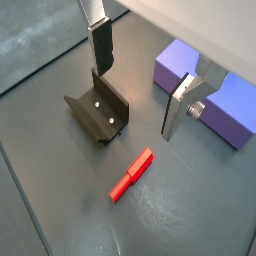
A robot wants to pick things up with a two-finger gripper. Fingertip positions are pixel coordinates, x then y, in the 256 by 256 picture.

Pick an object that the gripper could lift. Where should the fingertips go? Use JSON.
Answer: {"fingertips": [[124, 166], [140, 187]]}

